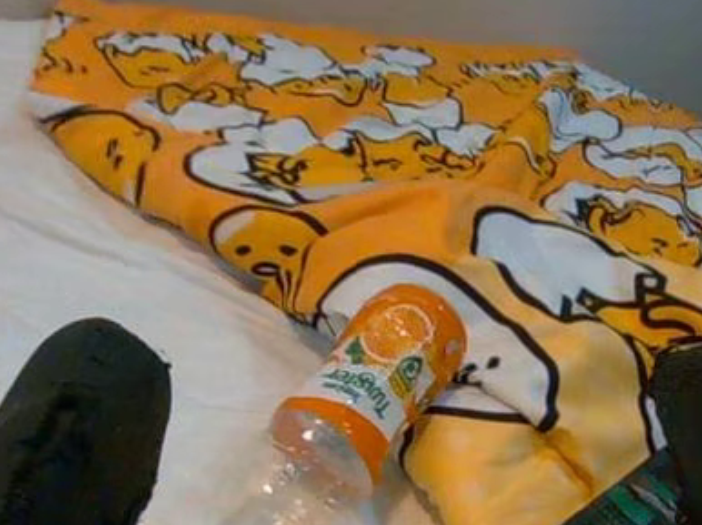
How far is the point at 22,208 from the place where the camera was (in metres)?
0.57

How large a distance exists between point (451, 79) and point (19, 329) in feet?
2.40

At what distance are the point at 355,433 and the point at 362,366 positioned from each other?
0.03 meters

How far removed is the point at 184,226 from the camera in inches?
20.93

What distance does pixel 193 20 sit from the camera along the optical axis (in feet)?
3.49

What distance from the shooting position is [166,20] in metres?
1.04

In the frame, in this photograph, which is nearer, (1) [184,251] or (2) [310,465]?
(2) [310,465]

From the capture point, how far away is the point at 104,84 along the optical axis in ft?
2.69

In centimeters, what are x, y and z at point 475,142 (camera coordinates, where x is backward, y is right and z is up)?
(-81.7, 13.6, 13.0)

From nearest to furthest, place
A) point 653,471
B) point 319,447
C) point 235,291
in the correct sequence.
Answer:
point 319,447 → point 653,471 → point 235,291

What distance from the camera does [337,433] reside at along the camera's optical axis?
306mm

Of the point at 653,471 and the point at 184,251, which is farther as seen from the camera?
the point at 184,251

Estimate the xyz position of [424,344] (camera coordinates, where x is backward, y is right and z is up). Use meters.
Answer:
(-0.342, 0.034, -0.039)

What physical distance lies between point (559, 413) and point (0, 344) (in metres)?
0.31

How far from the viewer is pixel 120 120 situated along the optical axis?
63.5 cm

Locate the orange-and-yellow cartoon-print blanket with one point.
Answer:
(502,178)

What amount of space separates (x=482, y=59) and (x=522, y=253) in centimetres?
78.3

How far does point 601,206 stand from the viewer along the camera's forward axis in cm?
69.0
